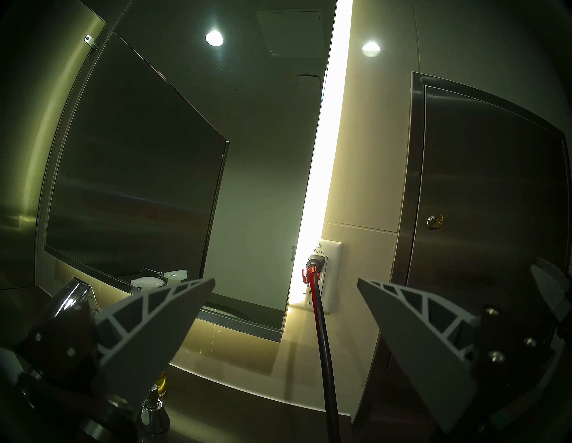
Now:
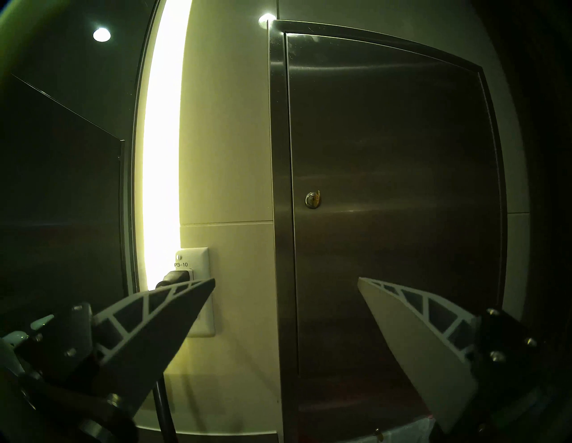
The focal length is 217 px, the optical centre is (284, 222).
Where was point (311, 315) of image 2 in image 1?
hidden
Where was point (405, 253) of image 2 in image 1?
[494, 281]
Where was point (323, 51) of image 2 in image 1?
[453, 105]
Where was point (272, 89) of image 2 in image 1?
[412, 130]
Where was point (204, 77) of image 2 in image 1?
[358, 111]
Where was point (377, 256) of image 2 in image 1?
[474, 279]
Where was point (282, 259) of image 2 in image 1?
[399, 265]
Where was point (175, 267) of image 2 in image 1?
[314, 252]
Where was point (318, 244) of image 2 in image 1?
[431, 259]
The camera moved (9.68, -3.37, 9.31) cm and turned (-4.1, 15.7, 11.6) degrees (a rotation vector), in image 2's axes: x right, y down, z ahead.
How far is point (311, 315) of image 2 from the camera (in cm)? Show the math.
In image 1: hidden, so can't triangulate
Depth ≈ 29.0 cm
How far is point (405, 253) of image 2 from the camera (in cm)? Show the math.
In image 1: (494, 281)
Lens distortion: too large to triangulate
Depth ≈ 30.5 cm
